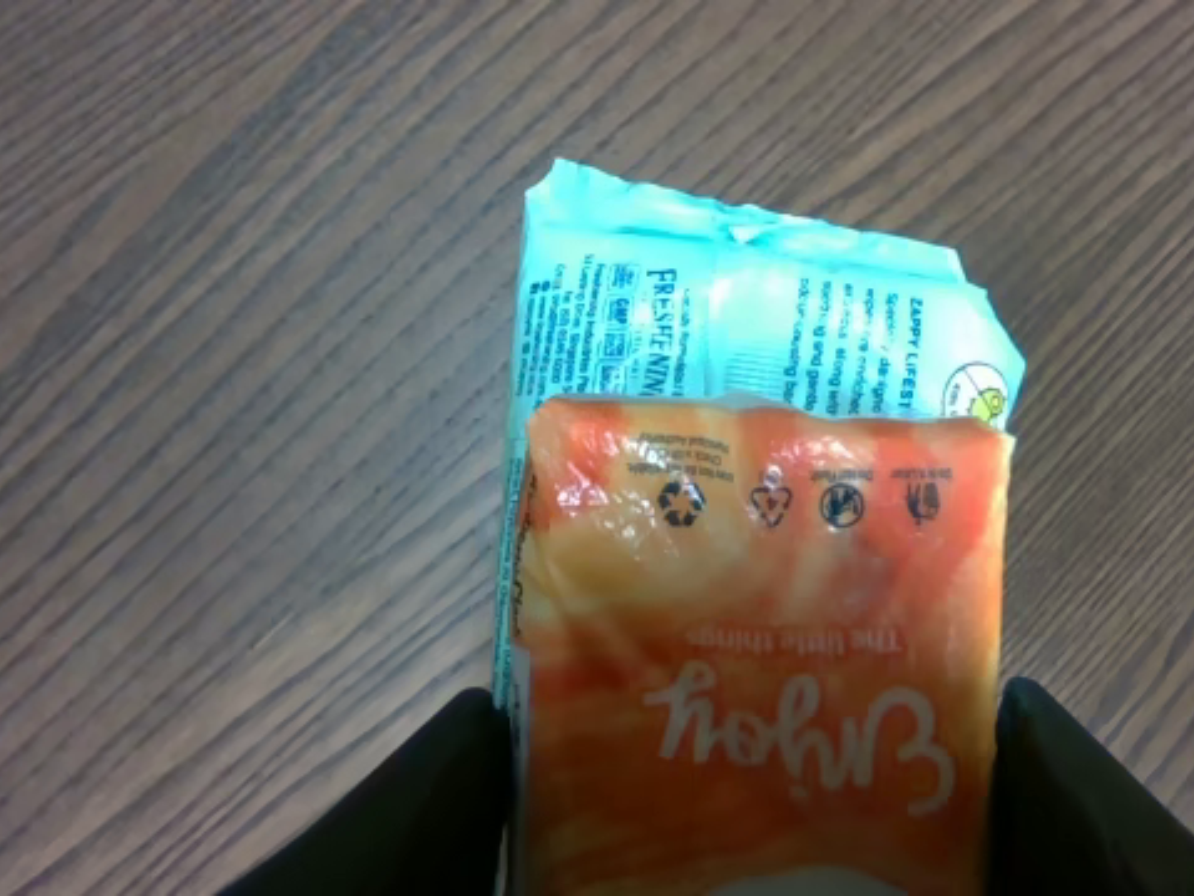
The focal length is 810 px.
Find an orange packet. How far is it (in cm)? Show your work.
Position in the image: (762, 548)
Edge pixels: (519, 644), (996, 662)
Size in the image = √((996 − 519)² + (662 − 644)²) = 477 px
Real size ≈ 5.0 cm
Depth = focal length × real size / size in the image = 810 × 5.0 / 477 = 8.5 cm
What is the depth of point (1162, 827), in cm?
6.4
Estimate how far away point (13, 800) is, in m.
0.193
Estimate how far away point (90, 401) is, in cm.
20.5
